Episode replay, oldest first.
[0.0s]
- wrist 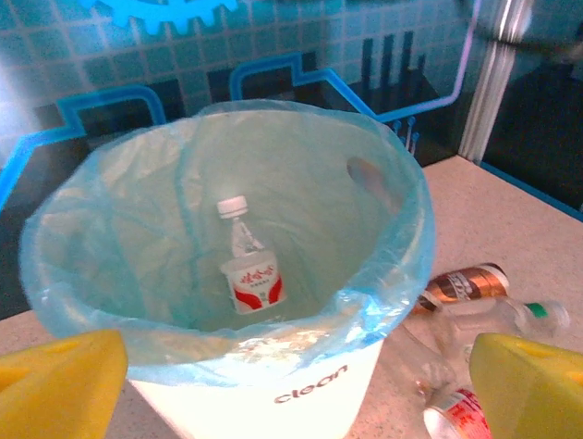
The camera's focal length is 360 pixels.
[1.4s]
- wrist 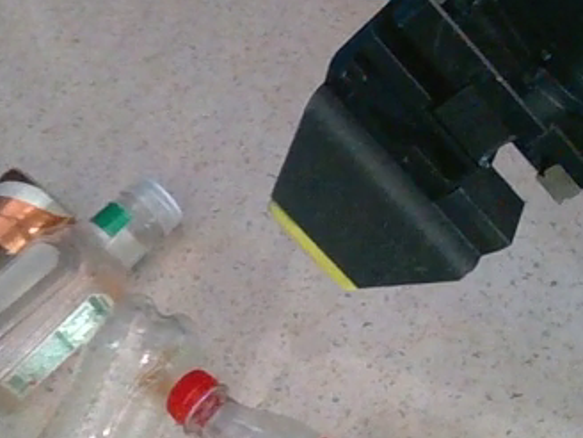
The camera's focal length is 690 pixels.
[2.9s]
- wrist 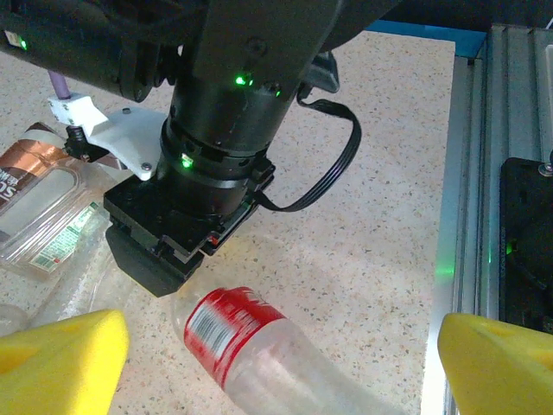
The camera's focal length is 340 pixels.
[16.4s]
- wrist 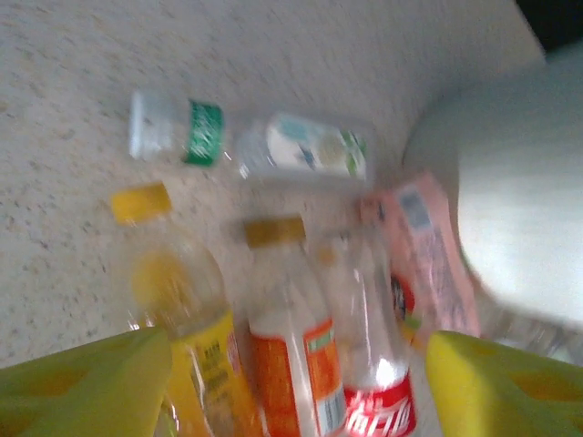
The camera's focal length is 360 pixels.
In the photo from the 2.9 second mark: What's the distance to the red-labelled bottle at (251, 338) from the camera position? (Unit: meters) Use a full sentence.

The estimated depth of the red-labelled bottle at (251, 338) from the camera is 0.205 m.

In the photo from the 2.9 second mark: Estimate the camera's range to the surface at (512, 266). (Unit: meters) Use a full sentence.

The distance between the camera and the surface at (512, 266) comes out to 0.277 m.

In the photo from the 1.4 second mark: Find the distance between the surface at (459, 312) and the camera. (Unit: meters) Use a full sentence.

From where the picture was taken, the surface at (459, 312) is about 0.415 m away.

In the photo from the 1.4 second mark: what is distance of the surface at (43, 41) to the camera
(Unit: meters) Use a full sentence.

The depth of the surface at (43, 41) is 0.607 m.

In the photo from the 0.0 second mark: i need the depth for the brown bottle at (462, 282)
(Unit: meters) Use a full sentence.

The scene depth at the brown bottle at (462, 282) is 0.484 m.

